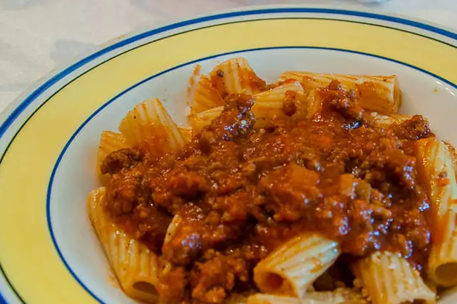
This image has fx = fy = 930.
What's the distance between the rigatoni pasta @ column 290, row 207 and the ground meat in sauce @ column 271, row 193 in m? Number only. 0.010
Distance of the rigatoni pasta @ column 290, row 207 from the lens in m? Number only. 0.343
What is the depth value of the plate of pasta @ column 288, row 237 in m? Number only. 0.343
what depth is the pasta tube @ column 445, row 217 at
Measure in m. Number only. 0.349
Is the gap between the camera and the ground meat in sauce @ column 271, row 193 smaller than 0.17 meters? no
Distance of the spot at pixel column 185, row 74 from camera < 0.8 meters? yes
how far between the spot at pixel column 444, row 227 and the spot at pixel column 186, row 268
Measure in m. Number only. 0.097
